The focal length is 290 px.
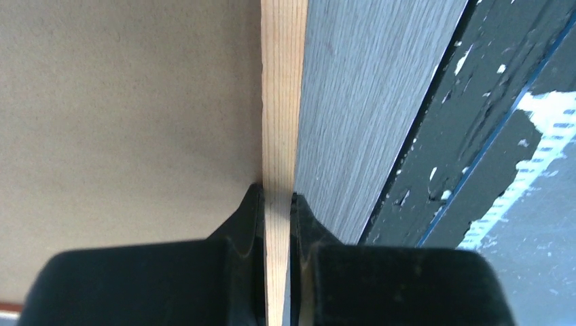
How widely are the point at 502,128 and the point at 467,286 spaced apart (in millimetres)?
227

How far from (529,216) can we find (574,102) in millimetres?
133

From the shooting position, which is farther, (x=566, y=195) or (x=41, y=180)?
(x=566, y=195)

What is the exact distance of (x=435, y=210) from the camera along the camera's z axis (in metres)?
0.27

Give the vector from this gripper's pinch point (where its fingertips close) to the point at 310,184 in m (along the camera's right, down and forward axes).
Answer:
(0.021, -0.002, 0.086)

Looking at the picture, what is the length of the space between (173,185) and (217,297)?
0.18 m

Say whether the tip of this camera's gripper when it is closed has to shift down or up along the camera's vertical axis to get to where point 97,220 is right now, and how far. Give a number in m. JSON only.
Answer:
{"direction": "down", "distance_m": 0.028}

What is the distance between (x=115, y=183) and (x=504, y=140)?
288 mm

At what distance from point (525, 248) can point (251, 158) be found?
1.083 feet

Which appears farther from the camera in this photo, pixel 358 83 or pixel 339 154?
pixel 339 154

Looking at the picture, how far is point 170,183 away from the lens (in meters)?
0.21

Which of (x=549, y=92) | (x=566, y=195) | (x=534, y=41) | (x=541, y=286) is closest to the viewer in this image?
(x=534, y=41)

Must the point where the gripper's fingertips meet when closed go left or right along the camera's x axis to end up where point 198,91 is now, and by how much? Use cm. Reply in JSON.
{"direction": "left", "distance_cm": 4.8}

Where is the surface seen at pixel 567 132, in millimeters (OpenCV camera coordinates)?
(210, -23, 218)

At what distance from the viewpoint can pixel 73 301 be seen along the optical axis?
0.03 metres

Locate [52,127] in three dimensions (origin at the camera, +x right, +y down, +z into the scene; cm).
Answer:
(-14.4, -2.2, 17.7)

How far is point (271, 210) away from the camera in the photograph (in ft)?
0.47

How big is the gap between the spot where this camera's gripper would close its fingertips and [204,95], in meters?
0.08

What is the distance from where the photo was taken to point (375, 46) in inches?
6.56

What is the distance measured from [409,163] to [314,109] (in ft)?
0.31

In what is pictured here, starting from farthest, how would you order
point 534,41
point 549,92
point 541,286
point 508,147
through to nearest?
1. point 541,286
2. point 508,147
3. point 549,92
4. point 534,41

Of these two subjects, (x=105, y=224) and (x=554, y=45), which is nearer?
(x=554, y=45)

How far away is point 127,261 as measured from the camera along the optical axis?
0.03 meters

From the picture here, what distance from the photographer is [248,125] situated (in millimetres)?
185

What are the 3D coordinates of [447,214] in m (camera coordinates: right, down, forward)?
(0.148, 0.047, 0.271)

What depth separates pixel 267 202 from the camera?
142 millimetres

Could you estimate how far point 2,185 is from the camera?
0.676ft
